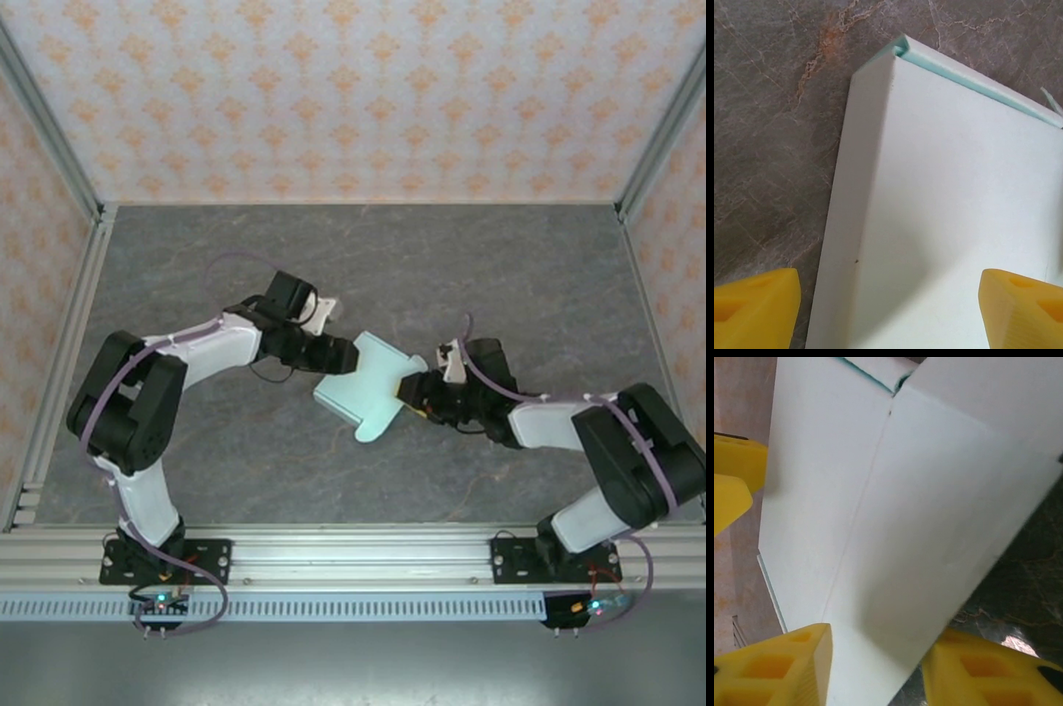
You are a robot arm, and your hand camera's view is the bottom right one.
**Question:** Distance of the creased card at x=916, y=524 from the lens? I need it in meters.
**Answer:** Approximately 0.070 m.

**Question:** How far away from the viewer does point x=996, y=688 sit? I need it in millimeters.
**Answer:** Maybe 60 mm.

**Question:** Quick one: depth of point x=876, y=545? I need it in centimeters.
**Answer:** Estimated at 8.3 cm.

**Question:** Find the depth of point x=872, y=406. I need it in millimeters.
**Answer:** The depth is 80 mm.

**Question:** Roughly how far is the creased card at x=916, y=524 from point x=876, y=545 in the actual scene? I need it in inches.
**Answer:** Approximately 0.7 in.

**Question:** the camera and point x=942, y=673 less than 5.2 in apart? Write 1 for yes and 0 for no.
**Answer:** 1

